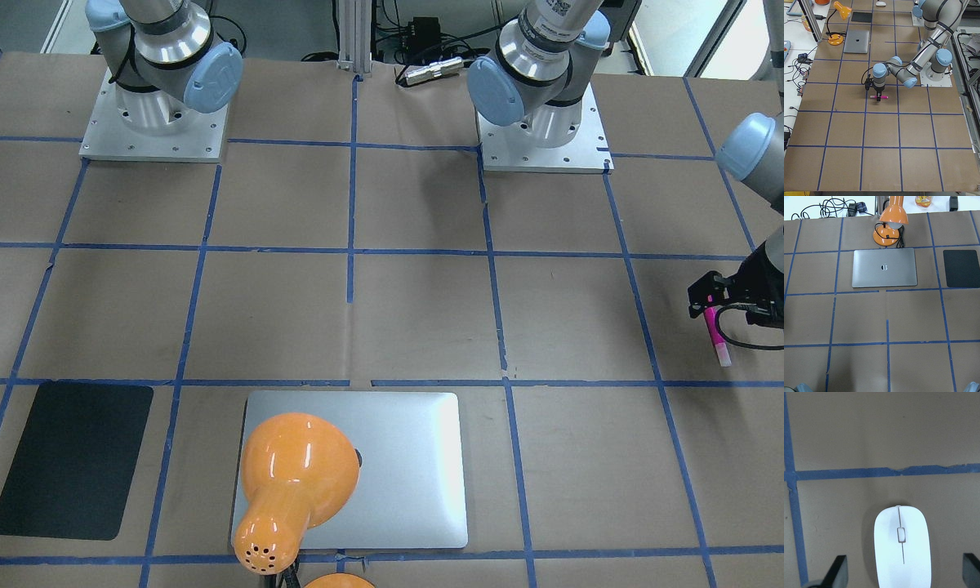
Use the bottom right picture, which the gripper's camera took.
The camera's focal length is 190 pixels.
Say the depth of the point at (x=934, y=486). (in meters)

0.205 m

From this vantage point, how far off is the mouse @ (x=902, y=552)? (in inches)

7.6 in

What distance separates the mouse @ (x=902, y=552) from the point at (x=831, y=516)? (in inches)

3.4 in

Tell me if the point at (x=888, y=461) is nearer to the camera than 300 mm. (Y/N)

Y

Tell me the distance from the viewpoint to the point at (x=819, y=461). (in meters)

0.201 m

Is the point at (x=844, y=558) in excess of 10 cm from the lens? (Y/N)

Y

